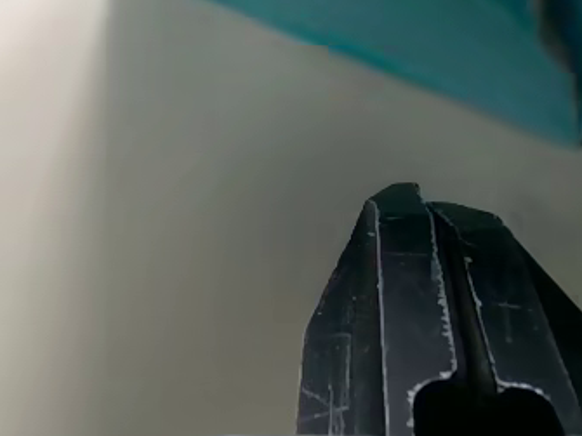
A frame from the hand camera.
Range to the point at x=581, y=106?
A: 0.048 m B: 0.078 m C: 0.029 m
B
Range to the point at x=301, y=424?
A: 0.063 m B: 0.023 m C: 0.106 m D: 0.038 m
A
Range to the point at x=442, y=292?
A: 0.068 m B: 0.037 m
A
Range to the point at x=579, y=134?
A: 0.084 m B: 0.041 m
A
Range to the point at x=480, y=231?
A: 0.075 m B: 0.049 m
A
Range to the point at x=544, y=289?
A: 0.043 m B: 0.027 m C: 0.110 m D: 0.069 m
D
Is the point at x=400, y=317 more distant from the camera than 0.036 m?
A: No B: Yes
B
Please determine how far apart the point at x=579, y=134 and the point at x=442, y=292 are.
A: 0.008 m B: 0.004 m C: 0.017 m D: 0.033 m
D
